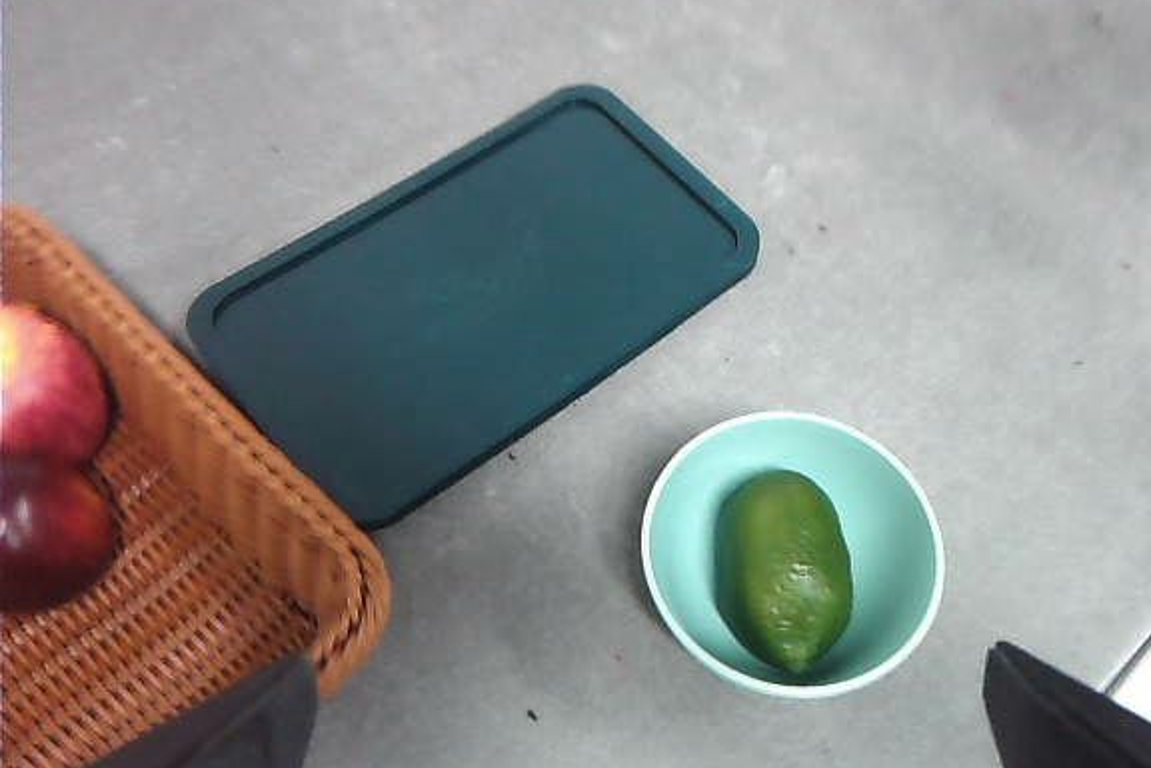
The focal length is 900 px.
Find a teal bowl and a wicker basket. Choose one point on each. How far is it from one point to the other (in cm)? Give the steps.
Teal bowl: at (886, 513), depth ≈ 38.7 cm
Wicker basket: at (242, 569), depth ≈ 39.4 cm
Gap in the image plane ≈ 27.8 cm
Depth gap = 39.4 − 38.7 = 0.7 cm
Straight-line distance = √(gap in the image plane² + depth gap²) = √(27.8² + 0.7²) = 27.8 cm
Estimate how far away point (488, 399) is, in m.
0.446
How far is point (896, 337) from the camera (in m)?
0.474
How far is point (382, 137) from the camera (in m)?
0.524
